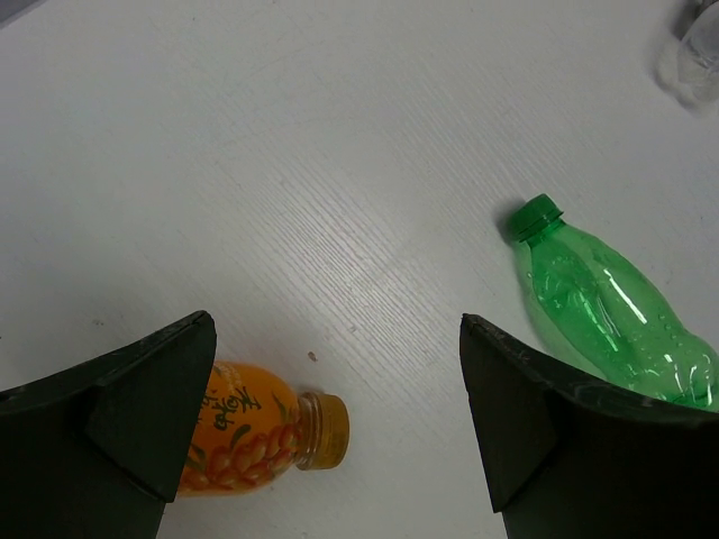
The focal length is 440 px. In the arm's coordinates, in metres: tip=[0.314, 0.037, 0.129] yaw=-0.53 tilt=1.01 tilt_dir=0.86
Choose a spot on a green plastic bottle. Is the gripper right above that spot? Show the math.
Green plastic bottle: at (600, 302)
Where the gripper would land: (289, 321)
Offset right in the picture ≈ 0.185 m
Offset up in the picture ≈ 0.011 m
Picture right, in the arm's axes = (cos(yaw), sin(yaw)) = (cos(-0.53), sin(-0.53)) = (0.863, -0.506)
Picture up, in the arm's axes = (-sin(yaw), cos(yaw)) = (0.506, 0.863)
Move = offset right * picture right + offset up * picture up = 0.185 * (0.863, -0.506) + 0.011 * (0.506, 0.863) = (0.165, -0.084) m
Target = tip + move = (0.314, 0.037) + (0.165, -0.084) = (0.479, -0.047) m
Length of the move = sqrt(0.165^2 + (-0.084)^2) = 0.185 m
Lined up (within 0.02 m)? 0.185 >= 0.02, so no
